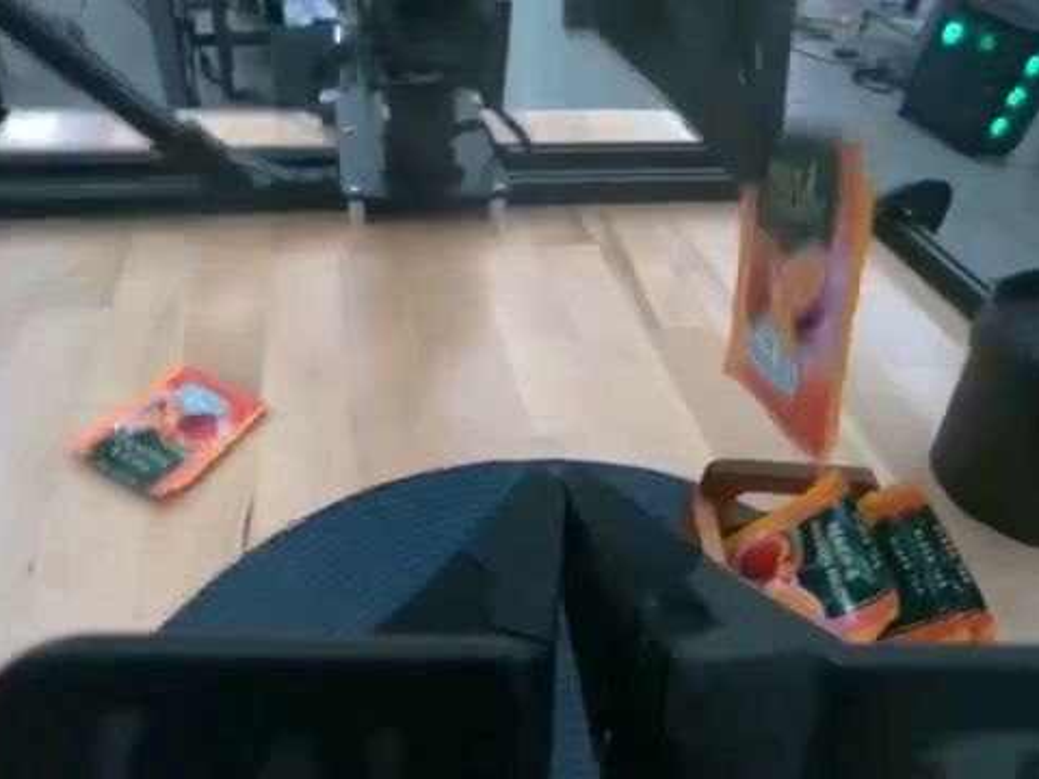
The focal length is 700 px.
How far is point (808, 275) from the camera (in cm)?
17.6
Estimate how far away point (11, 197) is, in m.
0.482
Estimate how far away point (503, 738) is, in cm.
3.5
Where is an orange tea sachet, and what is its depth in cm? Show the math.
Position in the image: (156, 444)
Edge pixels: (111, 477), (234, 389)
Apparent size = sqrt((234 - 111)^2 + (477 - 389)^2) = 151 px
Actual size ≈ 7.4 cm
Distance = focal length * actual size / apparent size = 700 * 7.4 / 151 = 34.3 cm
